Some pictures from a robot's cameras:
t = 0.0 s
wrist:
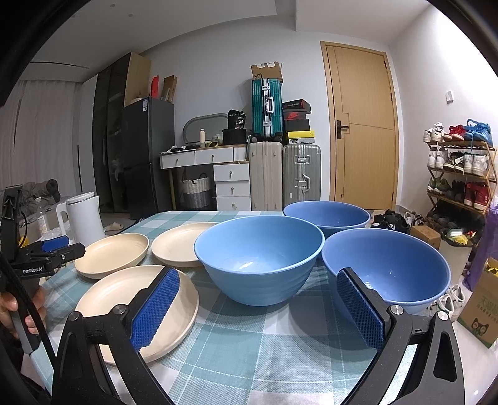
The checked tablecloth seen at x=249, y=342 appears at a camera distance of 20 cm.
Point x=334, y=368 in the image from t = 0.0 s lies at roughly 14 cm from the camera.
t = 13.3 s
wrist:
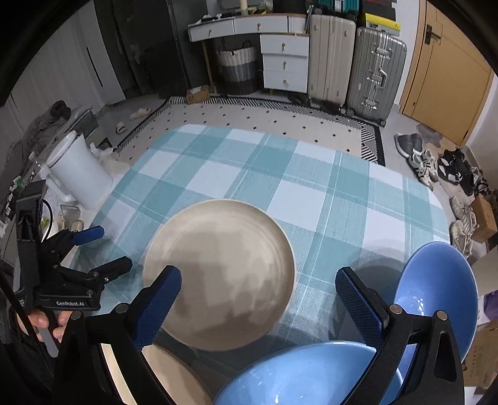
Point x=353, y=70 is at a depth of 102 cm.
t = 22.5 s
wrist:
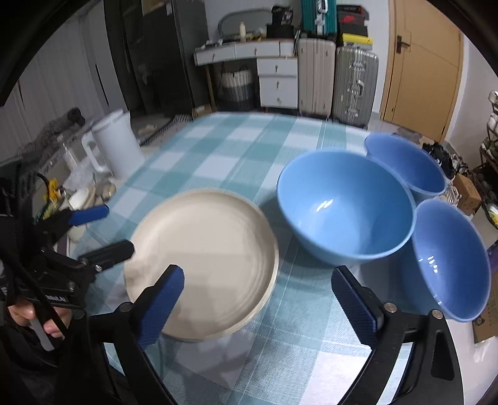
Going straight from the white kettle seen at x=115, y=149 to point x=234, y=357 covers 73 cm.
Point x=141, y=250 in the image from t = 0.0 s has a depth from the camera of 42 cm.
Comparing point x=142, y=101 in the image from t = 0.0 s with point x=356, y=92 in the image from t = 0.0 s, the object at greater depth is point x=356, y=92 in the image from t = 0.0 s.
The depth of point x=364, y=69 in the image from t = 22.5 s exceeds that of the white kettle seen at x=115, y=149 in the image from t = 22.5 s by 58 cm.
